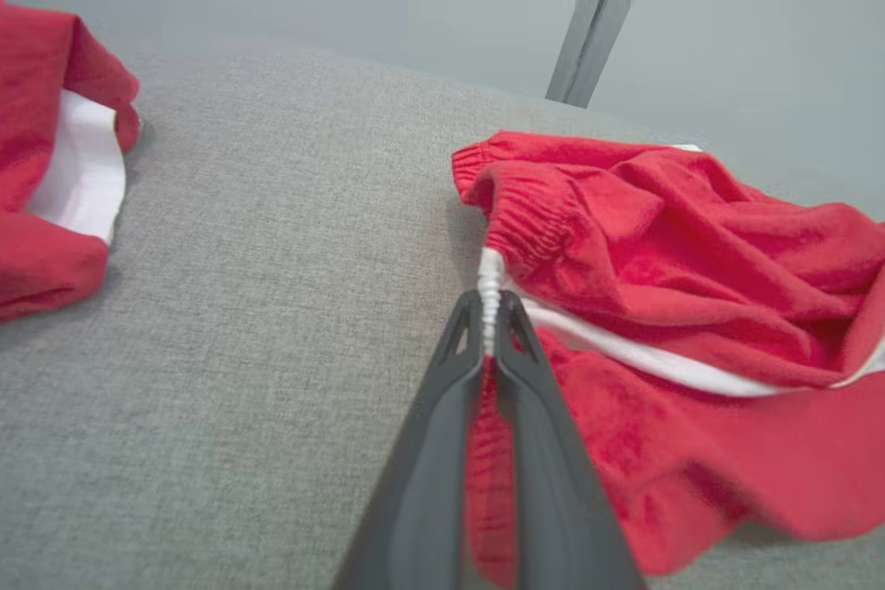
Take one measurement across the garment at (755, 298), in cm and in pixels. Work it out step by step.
True span ~ 16.4 cm
Opposite edges: (683, 150), (868, 529)
Span in pixels = sqrt((868 - 683)**2 + (529 - 150)**2) = 422 px
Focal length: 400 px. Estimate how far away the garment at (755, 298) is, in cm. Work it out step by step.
Depth = focal length * true span / span in pixels = 400 * 16.4 / 422 = 15.5 cm
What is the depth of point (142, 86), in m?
0.226
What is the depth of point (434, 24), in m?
0.566
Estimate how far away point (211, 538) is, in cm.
10.3
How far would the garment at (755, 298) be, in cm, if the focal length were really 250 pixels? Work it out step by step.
Depth = focal length * true span / span in pixels = 250 * 16.4 / 422 = 9.7 cm
